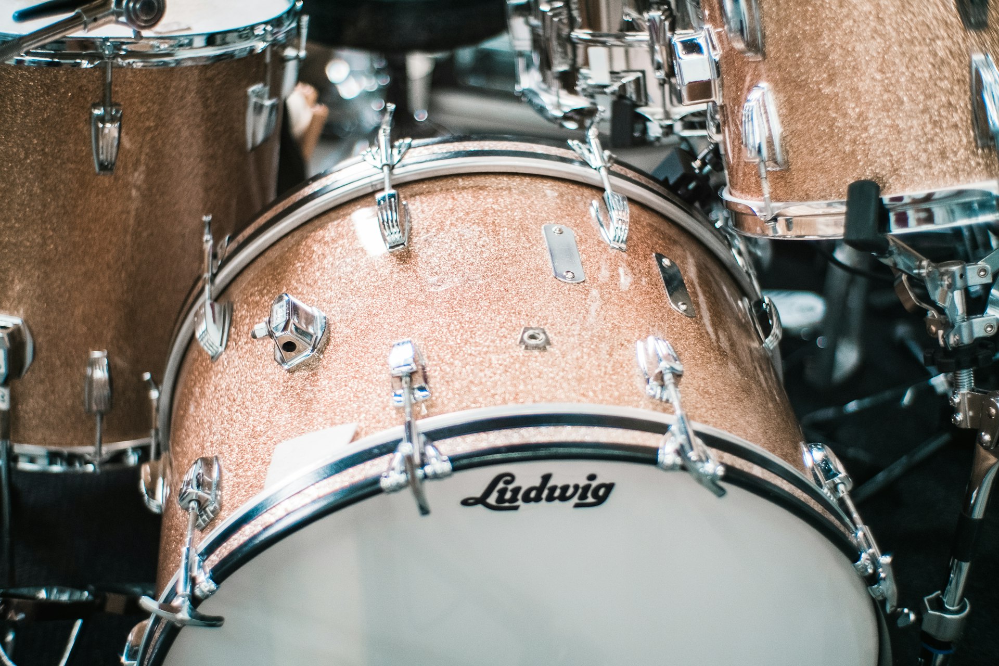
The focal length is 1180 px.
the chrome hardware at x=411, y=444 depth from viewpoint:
33 in.
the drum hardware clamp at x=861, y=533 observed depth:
37 in.
